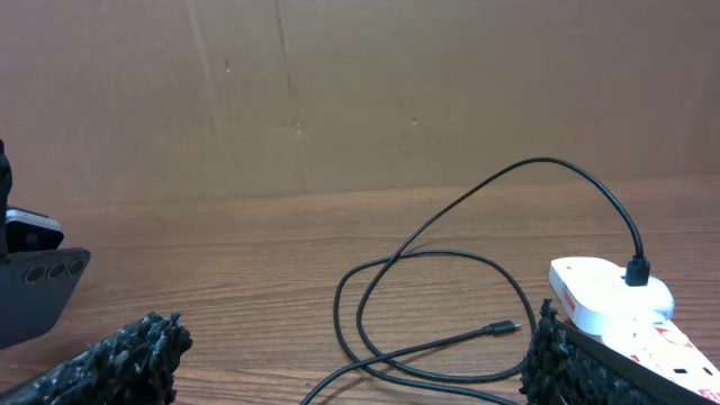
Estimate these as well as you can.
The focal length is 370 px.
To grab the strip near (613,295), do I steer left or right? Right
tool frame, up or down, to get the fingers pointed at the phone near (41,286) Down
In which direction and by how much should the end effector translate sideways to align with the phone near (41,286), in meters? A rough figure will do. Left: 0.23 meters
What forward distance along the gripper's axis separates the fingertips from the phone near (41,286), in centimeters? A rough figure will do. 14 centimeters
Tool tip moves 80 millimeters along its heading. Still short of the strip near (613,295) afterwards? Yes
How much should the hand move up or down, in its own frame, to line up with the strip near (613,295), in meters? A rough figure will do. Down: 0.11 meters
